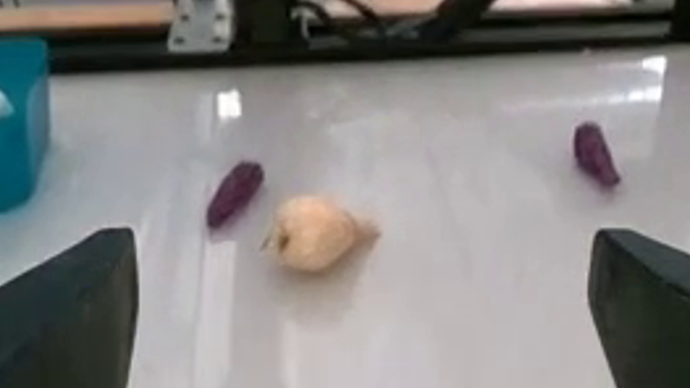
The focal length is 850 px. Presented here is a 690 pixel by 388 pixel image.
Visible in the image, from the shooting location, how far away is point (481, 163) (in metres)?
0.57

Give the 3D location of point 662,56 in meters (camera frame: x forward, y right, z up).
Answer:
(0.712, 0.261, 0.115)

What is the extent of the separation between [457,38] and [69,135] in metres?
0.33

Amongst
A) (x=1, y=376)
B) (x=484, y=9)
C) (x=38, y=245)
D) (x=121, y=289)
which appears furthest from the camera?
(x=484, y=9)

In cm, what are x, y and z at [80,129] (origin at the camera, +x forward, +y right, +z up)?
(60.5, -19.3, 4.7)

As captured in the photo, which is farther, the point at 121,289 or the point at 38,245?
the point at 38,245

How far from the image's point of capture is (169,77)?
0.68 m

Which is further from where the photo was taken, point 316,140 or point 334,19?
point 334,19

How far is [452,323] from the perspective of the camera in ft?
1.41

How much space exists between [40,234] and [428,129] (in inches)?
10.71

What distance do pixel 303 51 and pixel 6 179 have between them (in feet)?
0.93

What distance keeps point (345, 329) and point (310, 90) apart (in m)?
0.28

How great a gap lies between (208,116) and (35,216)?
0.16m

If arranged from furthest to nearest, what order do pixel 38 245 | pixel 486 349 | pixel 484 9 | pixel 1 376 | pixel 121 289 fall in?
pixel 484 9, pixel 38 245, pixel 486 349, pixel 121 289, pixel 1 376

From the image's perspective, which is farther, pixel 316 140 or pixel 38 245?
pixel 316 140

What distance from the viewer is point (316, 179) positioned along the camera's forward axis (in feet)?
1.80

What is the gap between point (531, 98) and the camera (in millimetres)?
646

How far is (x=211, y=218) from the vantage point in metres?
0.50

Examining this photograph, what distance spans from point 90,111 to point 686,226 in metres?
0.42

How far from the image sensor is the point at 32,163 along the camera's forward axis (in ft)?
1.70

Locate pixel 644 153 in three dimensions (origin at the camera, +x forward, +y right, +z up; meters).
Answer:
(0.575, 0.197, 0.028)

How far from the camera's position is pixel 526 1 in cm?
80.0

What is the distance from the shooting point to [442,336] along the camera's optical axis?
423 mm
